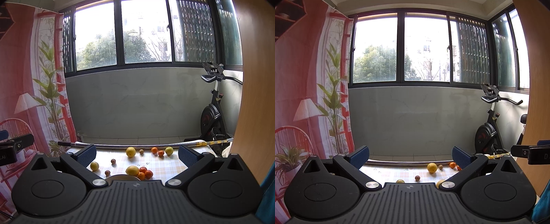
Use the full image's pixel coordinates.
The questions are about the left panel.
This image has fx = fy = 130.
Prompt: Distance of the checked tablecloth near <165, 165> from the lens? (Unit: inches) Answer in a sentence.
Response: The estimated depth of the checked tablecloth near <165, 165> from the camera is 24.2 in.

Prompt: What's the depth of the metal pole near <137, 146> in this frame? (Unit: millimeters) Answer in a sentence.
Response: Seen from the camera, the metal pole near <137, 146> lies at a depth of 772 mm.

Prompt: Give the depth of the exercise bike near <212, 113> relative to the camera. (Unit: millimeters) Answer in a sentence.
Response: The estimated depth of the exercise bike near <212, 113> from the camera is 1248 mm.

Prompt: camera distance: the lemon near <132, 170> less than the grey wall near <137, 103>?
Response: yes

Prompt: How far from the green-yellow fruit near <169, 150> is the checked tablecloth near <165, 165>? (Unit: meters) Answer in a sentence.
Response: distance from the checked tablecloth near <165, 165> to the green-yellow fruit near <169, 150> is roughly 0.094 m

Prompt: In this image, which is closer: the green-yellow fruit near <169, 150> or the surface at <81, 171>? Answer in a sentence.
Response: The nearer to the camera, of the green-yellow fruit near <169, 150> and the surface at <81, 171>, is the surface at <81, 171>.

